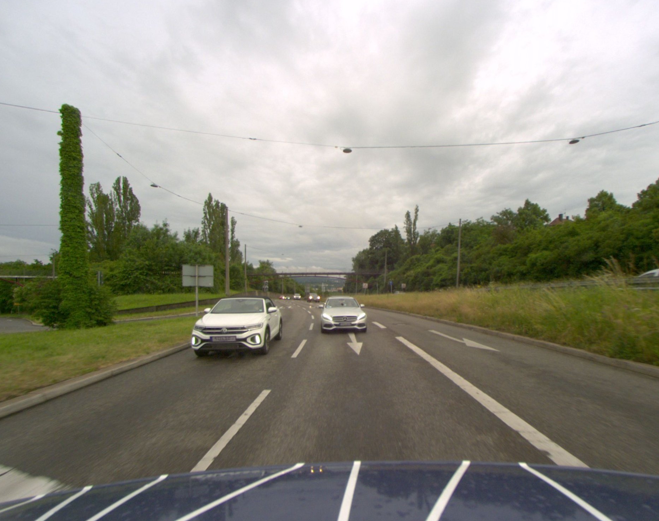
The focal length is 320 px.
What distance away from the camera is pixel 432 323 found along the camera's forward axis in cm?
1696

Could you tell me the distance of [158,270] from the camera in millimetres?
40529

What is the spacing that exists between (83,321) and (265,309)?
14461 mm

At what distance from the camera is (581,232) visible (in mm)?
34082

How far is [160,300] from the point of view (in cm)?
3424

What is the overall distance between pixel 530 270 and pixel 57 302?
41128 millimetres

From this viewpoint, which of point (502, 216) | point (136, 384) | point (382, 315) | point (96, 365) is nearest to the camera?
point (136, 384)

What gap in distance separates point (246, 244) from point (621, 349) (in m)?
71.1

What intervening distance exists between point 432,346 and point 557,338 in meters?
3.45

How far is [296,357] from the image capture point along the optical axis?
8.36 metres

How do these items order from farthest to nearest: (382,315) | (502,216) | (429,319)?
(502,216) → (382,315) → (429,319)

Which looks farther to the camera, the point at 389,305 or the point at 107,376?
the point at 389,305

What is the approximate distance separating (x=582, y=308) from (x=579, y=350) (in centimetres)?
274

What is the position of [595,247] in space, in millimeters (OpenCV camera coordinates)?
(23558, -1179, 26715)

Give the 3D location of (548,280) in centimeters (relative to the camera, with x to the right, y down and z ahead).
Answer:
(2347, 215, 3225)

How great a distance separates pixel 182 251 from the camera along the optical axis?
139 feet

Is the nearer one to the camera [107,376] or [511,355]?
[107,376]

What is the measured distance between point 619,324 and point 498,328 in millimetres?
4523

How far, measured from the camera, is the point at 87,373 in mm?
7002

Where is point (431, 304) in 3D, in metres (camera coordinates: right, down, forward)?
(6.87, 2.93, 20.63)

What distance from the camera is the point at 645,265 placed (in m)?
22.1

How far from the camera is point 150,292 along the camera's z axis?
39731 millimetres

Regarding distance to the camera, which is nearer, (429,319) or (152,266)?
(429,319)
